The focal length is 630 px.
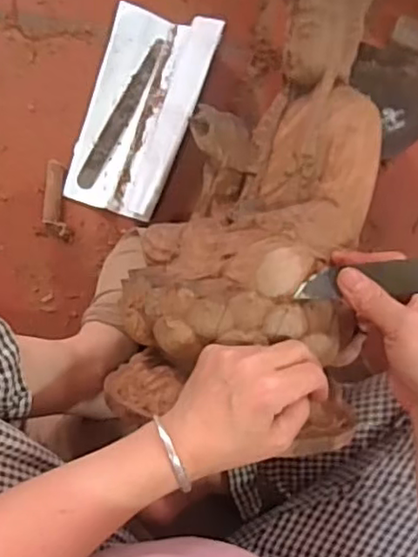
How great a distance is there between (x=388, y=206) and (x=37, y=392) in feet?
1.383

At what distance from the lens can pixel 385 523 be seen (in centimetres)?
51.0

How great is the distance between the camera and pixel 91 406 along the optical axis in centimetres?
58.7

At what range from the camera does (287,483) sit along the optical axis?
1.971ft

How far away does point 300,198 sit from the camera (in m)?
0.534

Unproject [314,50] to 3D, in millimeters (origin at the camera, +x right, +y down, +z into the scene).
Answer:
(83, -179, 538)

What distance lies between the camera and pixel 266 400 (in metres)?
0.405

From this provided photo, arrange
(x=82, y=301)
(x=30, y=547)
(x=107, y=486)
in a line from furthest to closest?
1. (x=82, y=301)
2. (x=107, y=486)
3. (x=30, y=547)

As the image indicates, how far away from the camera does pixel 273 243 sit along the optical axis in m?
0.469

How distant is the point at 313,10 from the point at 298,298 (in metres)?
0.234

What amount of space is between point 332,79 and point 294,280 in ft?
0.598

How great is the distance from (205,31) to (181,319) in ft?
1.139

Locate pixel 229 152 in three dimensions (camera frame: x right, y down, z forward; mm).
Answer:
(17, -107, 565)

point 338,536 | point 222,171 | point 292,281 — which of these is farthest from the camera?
point 222,171

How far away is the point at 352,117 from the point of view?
0.516 meters

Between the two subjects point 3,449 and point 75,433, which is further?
point 75,433

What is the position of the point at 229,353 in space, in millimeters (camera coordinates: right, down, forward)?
(14, 52, 425)

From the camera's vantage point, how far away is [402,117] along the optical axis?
1.876 feet

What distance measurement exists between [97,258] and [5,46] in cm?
24.6

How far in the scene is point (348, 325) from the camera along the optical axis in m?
0.492

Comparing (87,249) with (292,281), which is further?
(87,249)

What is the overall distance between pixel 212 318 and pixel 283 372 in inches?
2.88

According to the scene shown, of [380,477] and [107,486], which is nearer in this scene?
[107,486]
